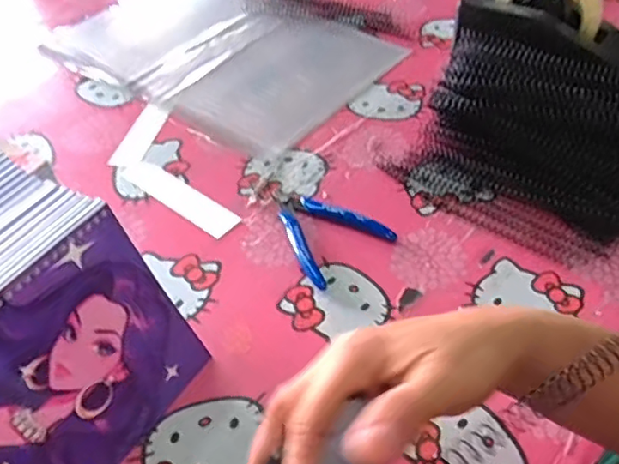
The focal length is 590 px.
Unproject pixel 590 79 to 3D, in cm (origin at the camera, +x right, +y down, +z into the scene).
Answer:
(25.6, -13.9, 52.8)

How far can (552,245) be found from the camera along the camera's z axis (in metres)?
0.486

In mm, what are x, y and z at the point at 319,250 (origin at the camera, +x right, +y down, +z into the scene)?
(9, 16, 508)

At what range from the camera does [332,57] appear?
2.357ft

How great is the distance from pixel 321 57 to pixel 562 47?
0.278m

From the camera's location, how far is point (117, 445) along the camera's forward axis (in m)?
0.388

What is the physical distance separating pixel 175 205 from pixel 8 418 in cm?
26.3

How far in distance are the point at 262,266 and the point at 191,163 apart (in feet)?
0.515

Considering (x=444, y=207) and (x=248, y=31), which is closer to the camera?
(x=444, y=207)

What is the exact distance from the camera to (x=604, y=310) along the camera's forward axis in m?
0.444

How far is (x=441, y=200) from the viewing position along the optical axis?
0.536m

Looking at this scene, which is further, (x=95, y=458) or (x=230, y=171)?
(x=230, y=171)

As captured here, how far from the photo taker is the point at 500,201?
522 mm

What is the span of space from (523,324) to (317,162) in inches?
13.81

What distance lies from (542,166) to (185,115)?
37.3 cm

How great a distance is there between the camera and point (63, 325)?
14.00 inches

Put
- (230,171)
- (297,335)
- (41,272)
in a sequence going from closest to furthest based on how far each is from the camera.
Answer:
(41,272) → (297,335) → (230,171)

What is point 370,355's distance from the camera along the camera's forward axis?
0.814ft

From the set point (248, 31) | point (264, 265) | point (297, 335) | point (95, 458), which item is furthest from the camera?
point (248, 31)

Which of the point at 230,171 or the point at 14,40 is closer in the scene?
the point at 230,171

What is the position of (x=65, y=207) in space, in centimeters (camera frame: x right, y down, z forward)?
(-14.3, -1.4, 35.9)

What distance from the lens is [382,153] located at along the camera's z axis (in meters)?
0.586

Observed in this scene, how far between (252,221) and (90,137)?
8.73 inches
